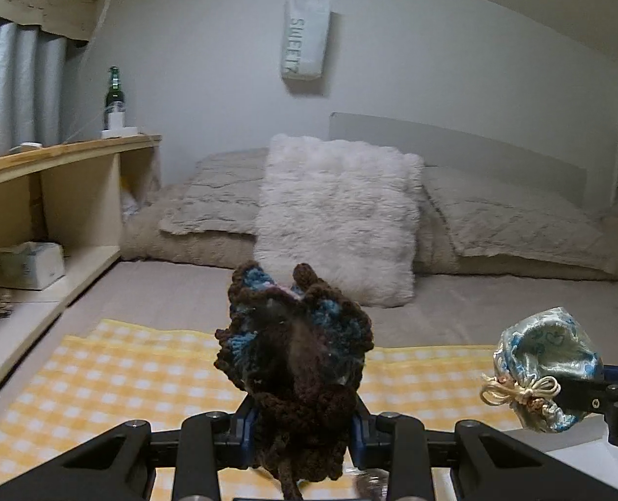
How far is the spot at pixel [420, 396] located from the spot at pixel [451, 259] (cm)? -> 54.8 centimeters
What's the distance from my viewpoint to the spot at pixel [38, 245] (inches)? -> 24.3 inches
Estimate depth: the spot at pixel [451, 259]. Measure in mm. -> 945 millimeters
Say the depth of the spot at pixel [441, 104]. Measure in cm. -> 118.5 centimeters
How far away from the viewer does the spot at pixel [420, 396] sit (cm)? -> 48.2 centimeters
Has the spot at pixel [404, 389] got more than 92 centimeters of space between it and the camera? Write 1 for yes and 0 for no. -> 0
